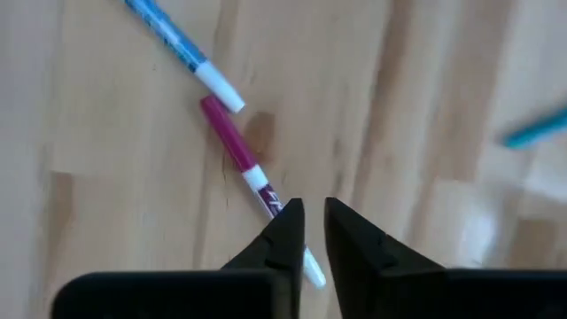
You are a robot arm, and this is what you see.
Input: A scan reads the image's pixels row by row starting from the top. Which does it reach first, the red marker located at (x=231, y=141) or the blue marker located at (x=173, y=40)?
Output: the blue marker
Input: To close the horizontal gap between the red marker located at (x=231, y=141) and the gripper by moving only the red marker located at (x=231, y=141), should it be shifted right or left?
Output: right
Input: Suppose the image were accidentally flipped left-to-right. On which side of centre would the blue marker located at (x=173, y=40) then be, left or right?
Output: right
